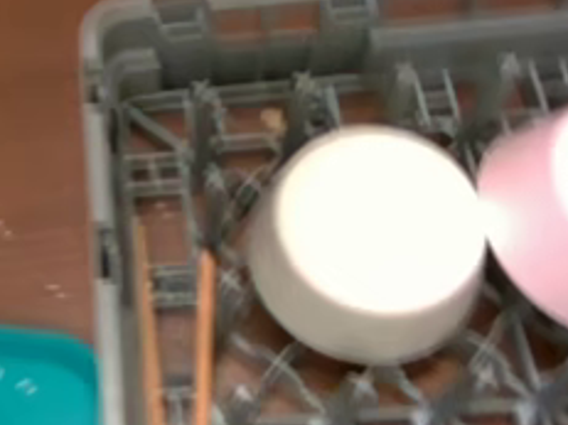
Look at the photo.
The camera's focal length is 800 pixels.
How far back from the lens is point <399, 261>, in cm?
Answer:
About 38.8 centimeters
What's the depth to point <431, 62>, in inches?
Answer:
About 20.3 inches
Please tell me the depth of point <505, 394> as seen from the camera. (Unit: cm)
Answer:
About 45.2 centimeters
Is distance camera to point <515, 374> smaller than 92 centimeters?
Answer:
Yes
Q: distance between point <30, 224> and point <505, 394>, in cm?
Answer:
About 28.1 centimeters
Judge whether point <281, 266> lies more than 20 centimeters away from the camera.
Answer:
Yes
